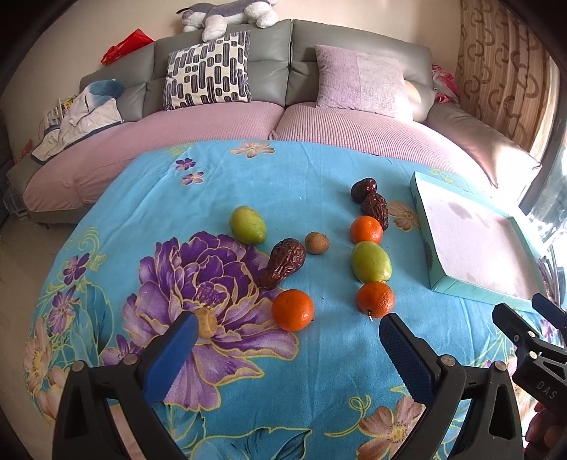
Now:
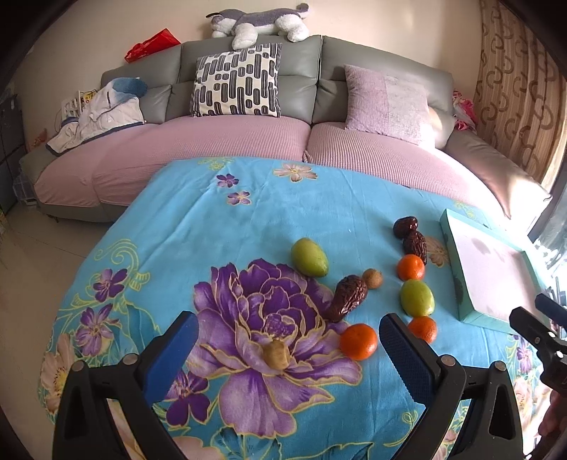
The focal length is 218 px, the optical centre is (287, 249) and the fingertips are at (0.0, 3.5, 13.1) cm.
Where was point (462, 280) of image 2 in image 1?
[431, 243]
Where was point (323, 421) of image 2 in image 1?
[250, 398]
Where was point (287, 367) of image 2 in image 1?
[213, 336]
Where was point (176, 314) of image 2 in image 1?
[123, 288]
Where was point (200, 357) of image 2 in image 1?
[139, 327]
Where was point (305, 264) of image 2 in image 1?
[240, 231]
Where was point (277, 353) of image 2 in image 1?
[199, 319]
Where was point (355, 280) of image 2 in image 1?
[289, 242]
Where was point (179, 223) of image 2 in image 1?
[136, 207]
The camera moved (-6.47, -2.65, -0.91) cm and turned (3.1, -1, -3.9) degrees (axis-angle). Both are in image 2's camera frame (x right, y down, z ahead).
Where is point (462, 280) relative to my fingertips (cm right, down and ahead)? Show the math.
Match in image 1: (431, 243)
Lens distortion: too large to triangulate
Depth ≈ 22.4 cm
Right of the camera ≈ 24.0 cm
Down from the camera ≈ 4.3 cm
Offset = (right, down, depth) − fingertips = (24.0, 4.3, 22.4) − (0.0, 3.5, 13.1) = (24.0, 0.8, 9.3) cm
Is that point where the fingertips would close? no
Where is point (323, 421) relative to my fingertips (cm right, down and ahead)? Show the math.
Match in image 1: (250, 398)
Lens distortion: too large to triangulate
Depth ≈ 14.1 cm
Right of the camera ≈ 3.0 cm
Down from the camera ≈ 14.7 cm
Offset = (right, down, depth) − fingertips = (3.0, 14.7, 14.1) − (0.0, 3.5, 13.1) = (3.0, 11.2, 1.0) cm
Is that point where the fingertips would close? no
